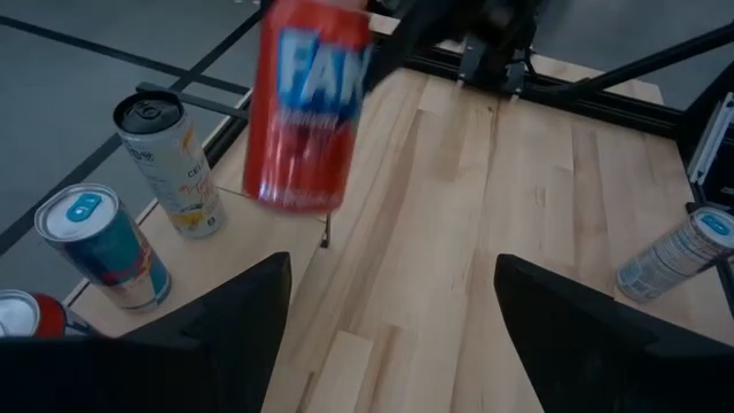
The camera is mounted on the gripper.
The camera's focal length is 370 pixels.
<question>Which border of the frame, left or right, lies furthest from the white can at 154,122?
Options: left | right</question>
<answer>right</answer>
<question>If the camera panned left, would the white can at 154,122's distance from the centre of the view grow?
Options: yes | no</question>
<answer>no</answer>
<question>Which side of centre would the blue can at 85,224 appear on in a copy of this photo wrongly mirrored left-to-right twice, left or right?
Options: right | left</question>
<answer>left</answer>
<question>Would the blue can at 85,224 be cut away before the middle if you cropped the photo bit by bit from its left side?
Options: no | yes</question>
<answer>yes</answer>
